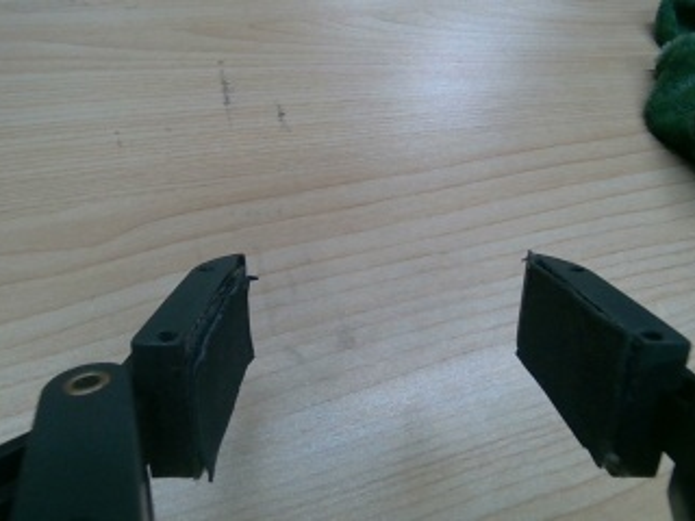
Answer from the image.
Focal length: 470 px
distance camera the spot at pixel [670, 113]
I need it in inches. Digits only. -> 8.4
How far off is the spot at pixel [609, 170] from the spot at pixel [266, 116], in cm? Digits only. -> 14.6
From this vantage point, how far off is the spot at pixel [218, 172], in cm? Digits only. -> 17.6
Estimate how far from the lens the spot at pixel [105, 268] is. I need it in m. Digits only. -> 0.150
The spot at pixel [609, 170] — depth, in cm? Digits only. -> 20.1
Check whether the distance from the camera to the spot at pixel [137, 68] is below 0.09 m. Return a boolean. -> false
